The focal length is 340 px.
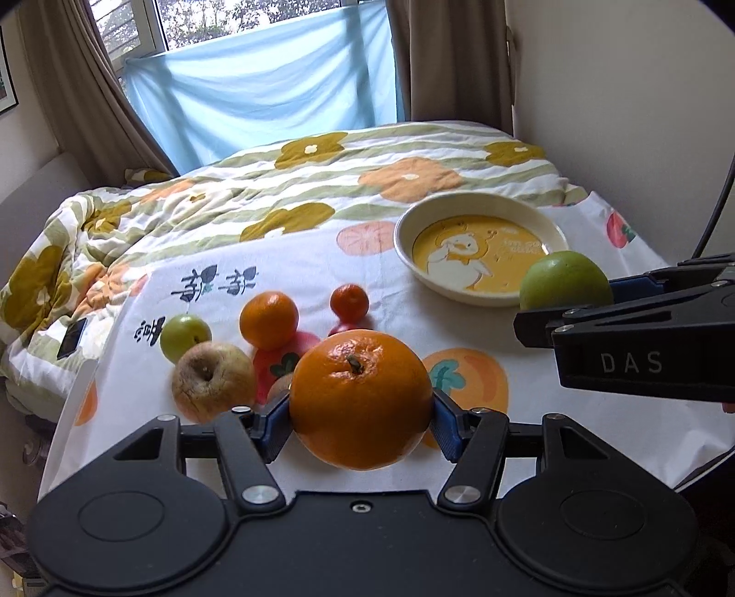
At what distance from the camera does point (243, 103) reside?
1.323m

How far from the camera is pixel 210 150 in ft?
4.794

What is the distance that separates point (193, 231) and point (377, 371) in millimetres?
990

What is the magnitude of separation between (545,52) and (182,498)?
1.451 metres

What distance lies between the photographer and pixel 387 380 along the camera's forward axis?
11.9 centimetres

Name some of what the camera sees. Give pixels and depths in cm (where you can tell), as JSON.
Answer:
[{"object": "pale blue cloth", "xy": [261, 96], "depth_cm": 131.5}, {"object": "window", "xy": [215, 23]}]

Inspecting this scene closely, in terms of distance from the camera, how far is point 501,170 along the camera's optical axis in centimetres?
88.3

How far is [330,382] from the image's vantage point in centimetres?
11.9

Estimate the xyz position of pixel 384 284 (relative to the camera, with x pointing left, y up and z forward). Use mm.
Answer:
(-25, 38, 366)

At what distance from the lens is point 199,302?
0.393 meters

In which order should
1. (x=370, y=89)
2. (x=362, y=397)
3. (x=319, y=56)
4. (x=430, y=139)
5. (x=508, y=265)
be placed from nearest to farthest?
(x=362, y=397)
(x=508, y=265)
(x=430, y=139)
(x=319, y=56)
(x=370, y=89)

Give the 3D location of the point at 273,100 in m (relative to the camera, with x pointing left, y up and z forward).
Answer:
(0.415, 1.033, 1.338)

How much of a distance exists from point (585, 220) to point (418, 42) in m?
1.188

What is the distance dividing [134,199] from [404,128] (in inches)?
43.59

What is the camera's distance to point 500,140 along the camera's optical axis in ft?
3.459

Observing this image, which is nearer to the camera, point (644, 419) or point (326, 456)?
point (326, 456)

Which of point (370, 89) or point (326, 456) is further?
point (370, 89)

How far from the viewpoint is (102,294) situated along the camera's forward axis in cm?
79.2
